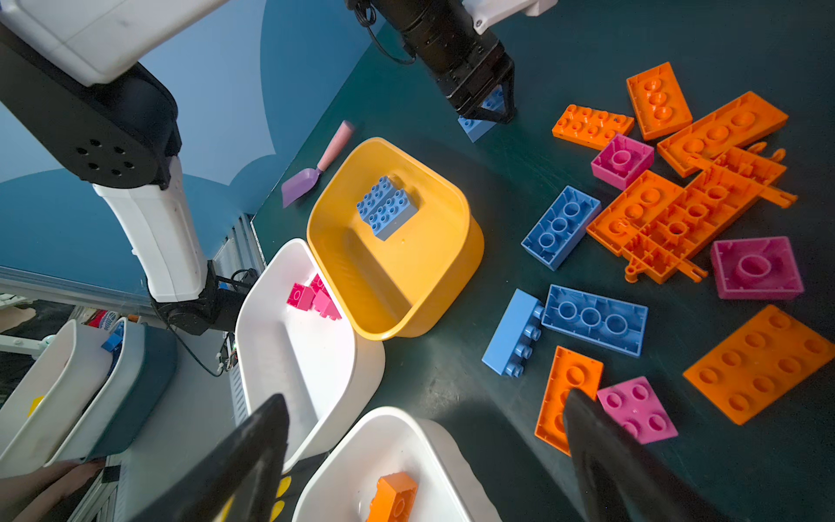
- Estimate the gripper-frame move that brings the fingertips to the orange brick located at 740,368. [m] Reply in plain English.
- Measured from the fingertips in the gripper's own frame, the orange brick located at 740,368 lies 0.193 metres right, 0.055 metres down and 0.059 metres forward.
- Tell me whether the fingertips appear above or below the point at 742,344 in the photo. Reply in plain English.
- The fingertips appear below the point at 742,344 in the photo.
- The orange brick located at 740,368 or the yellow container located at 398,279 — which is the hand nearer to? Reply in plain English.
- That's the orange brick.
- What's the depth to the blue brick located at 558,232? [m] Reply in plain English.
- It's about 0.252 metres away.
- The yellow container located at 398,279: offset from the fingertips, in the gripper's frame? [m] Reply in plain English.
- In the gripper's frame, the offset from the fingertips to the yellow container located at 398,279 is 0.022 metres left, 0.116 metres down and 0.242 metres forward.
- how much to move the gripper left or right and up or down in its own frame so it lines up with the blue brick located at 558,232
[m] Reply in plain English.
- To line the gripper up with the blue brick located at 558,232 in its own frame, it should move 0.122 metres right and 0.020 metres down.
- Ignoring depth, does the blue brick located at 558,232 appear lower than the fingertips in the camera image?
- No.
